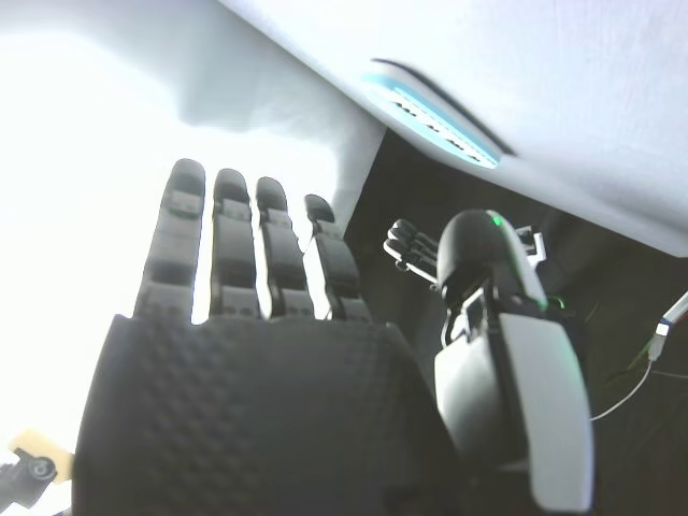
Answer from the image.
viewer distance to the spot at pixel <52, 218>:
18 inches.
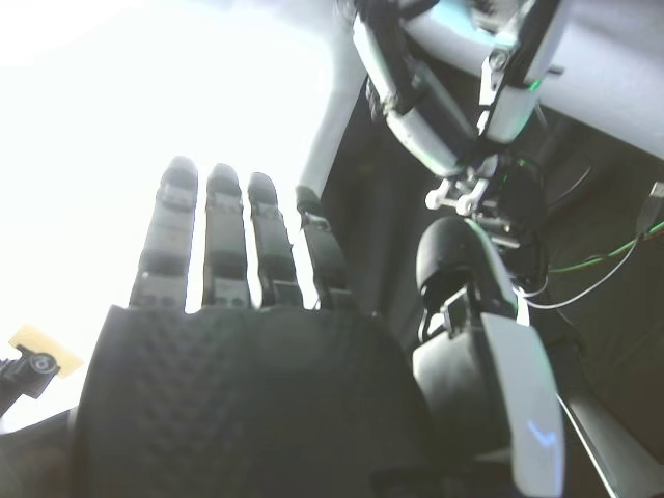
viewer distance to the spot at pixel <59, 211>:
19 inches.
